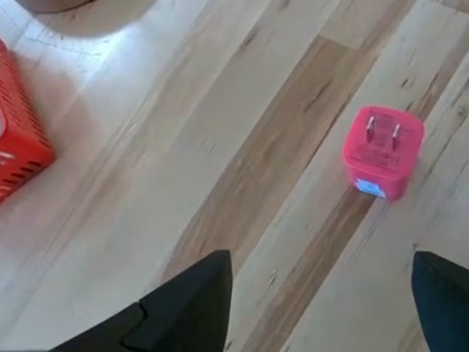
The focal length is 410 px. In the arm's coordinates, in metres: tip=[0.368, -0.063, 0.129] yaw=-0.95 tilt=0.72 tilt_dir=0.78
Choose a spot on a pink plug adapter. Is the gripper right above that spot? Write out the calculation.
Pink plug adapter: at (382, 153)
Where the gripper would land: (330, 314)
Error right in the picture ≈ 0.029 m
Error up in the picture ≈ 0.069 m
Picture right, in the arm's axes = (cos(yaw), sin(yaw)) = (cos(-0.95), sin(-0.95)) = (0.582, -0.813)
Picture up, in the arm's axes = (-sin(yaw), cos(yaw)) = (0.813, 0.582)
Move = error right · picture right + error up · picture up = 0.029 · (0.582, -0.813) + 0.069 · (0.813, 0.582) = (0.073, 0.017) m
Goal = tip + move = (0.368, -0.063) + (0.073, 0.017) = (0.441, -0.046) m
Distance to move = √(0.073² + 0.017²) = 0.075 m
Lined up (within 0.02 m)? 0.075 ≥ 0.02, so no
